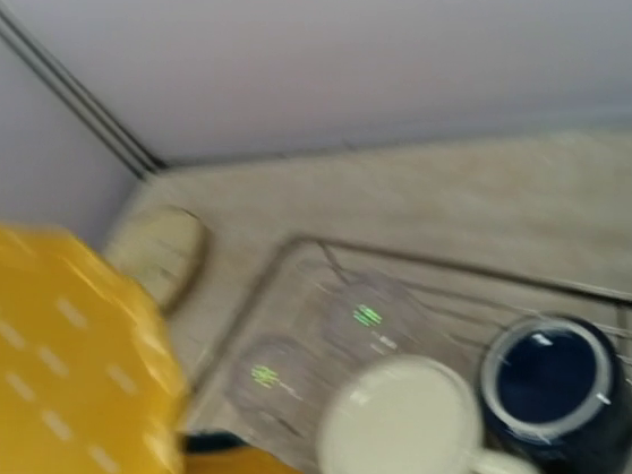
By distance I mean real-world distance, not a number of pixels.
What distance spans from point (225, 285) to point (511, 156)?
346 mm

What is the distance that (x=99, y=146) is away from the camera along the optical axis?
35.47 inches

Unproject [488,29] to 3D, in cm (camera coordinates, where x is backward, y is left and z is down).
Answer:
(-52.5, -16.6, -19.8)

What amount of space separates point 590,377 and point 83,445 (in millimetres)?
259

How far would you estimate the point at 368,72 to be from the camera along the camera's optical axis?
631 millimetres

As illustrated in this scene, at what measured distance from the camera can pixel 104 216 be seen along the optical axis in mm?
913

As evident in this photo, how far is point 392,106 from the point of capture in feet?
2.178

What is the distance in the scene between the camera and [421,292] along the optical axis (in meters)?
0.522

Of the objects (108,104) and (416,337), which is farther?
(108,104)

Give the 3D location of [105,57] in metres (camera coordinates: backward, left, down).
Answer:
(-0.761, 0.294, -0.253)

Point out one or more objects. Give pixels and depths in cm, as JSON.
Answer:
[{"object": "cream mug", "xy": [401, 433], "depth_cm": 32.9}, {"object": "navy mug", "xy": [554, 380], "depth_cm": 30.1}, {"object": "held plate", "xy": [44, 363], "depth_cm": 25.3}]

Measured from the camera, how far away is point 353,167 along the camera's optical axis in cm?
68.3

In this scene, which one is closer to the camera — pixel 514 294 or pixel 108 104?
pixel 514 294

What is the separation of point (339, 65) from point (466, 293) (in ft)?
0.977

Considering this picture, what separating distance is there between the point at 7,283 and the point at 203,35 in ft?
1.573

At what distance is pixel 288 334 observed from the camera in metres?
0.572

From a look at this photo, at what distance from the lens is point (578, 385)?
0.953 feet

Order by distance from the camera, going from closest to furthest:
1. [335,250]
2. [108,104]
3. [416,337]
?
[416,337] < [335,250] < [108,104]
